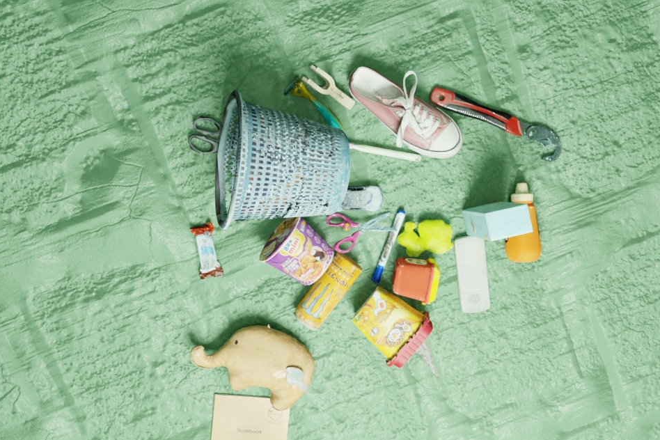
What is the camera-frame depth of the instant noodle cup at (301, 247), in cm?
114.9
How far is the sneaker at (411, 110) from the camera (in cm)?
113.1
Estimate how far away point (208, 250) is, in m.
1.156
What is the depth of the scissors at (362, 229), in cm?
117.5
